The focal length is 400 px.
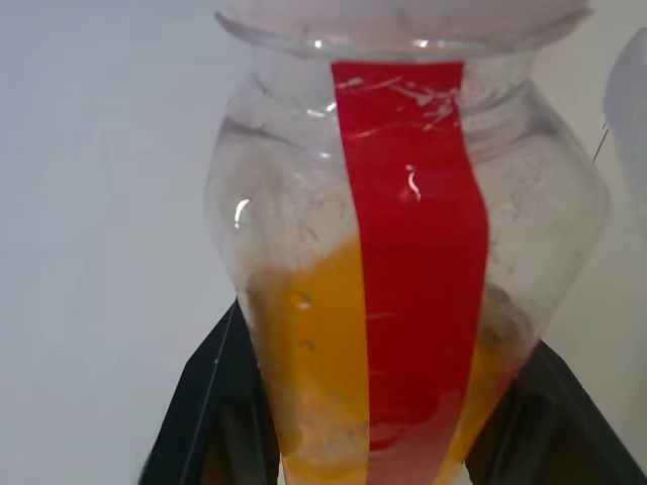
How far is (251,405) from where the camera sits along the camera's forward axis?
0.202ft

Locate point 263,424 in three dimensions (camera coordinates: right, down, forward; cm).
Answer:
(-1.0, 2.9, 6.4)

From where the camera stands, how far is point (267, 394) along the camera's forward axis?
6.5cm

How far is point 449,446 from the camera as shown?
2.51 inches

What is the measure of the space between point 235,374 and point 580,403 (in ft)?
0.186

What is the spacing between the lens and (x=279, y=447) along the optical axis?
69 millimetres

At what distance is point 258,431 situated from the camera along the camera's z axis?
2.50 inches

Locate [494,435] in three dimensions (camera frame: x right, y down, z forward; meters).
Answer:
(0.028, 0.032, 0.065)

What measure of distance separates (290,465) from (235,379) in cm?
2.1

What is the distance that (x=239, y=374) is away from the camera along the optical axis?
0.063 m

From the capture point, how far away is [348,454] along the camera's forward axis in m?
0.061

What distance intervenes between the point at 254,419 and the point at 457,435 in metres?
0.032

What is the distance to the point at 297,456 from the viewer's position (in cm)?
6.6
